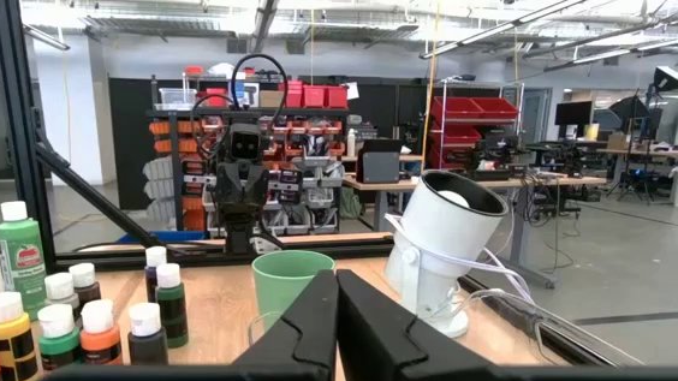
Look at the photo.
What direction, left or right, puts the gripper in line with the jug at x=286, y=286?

left

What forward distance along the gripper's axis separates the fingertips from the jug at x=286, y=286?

22.3 centimetres

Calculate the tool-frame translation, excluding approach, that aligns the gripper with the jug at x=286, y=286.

2.1 centimetres to the left, then 13.4 centimetres down

